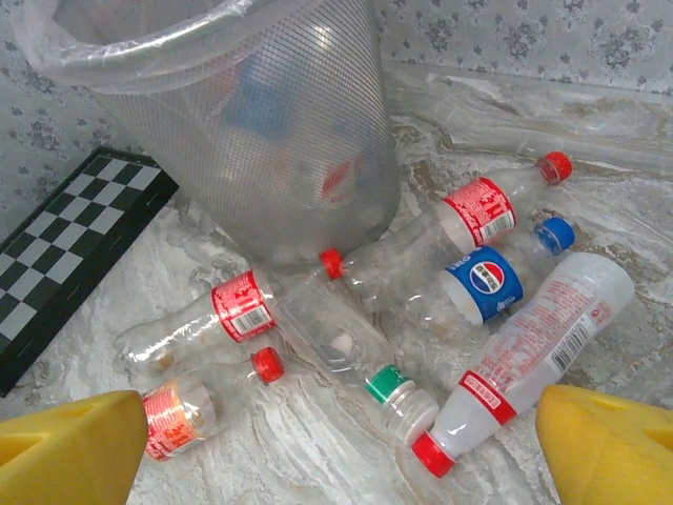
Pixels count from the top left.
In Hebrew reading order, which of the green-capped bottle at <391, 384> or the white bottle at <526, 358> would be read last? Answer: the green-capped bottle
Keeping the green-capped bottle at <391, 384> visible while masking the white bottle at <526, 358>, from which side of the image should a card slide in: left or right? Answer: right
